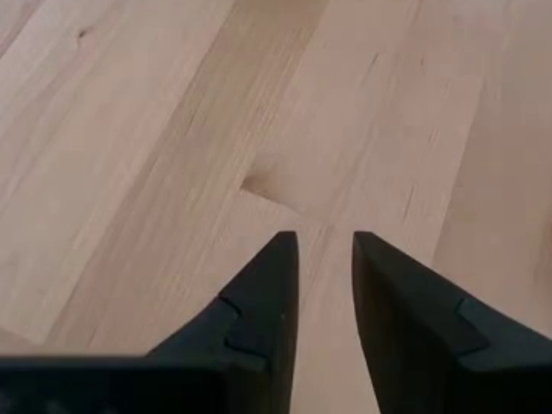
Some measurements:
Q1. Report the point-to-point distance between the surface at (301, 230) and the surface at (164, 95).
A: 3.8 inches B: 6.0 inches
A1. A

Q2. Report the depth value at the surface at (112, 92).
A: 27.6 inches B: 19.5 inches C: 9.7 inches D: 13.7 inches
A2. C

Q3. Please compute the straight-line distance between the surface at (106, 276) and the surface at (281, 154).
A: 3.8 inches B: 6.7 inches C: 2.2 inches
A3. A

Q4. depth of the surface at (281, 154)
A: 9.5 inches B: 23.2 inches C: 36.2 inches D: 14.8 inches
A4. A

Q5. What distance separates the surface at (469, 223) from the surface at (394, 36)?
A: 0.5 inches B: 4.3 inches C: 2.1 inches D: 1.1 inches
A5. B

